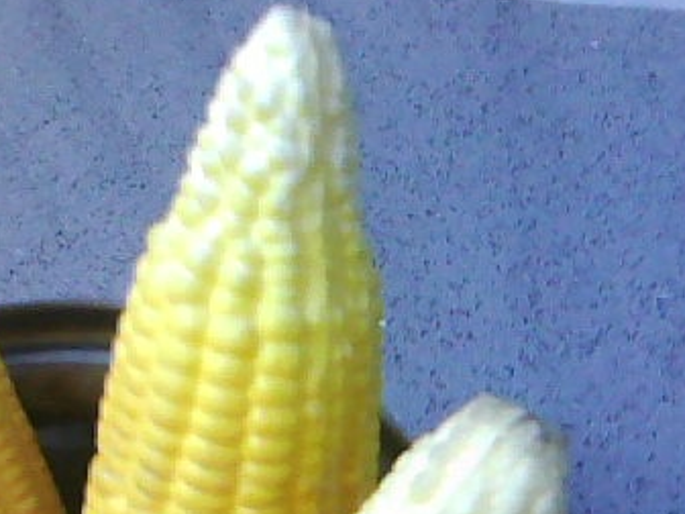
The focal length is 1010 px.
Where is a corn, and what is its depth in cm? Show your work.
Position in the image: (241, 396)
Opposite edges: (116, 339), (379, 383)
Size in the image = √((379 − 116)² + (383 − 339)²) = 267 px
Actual size ≈ 3.8 cm
Depth = focal length × actual size / size in the image = 1010 × 3.8 / 267 = 14.4 cm
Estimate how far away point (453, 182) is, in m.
0.42
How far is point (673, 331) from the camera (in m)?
0.35
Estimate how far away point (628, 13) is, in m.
0.46
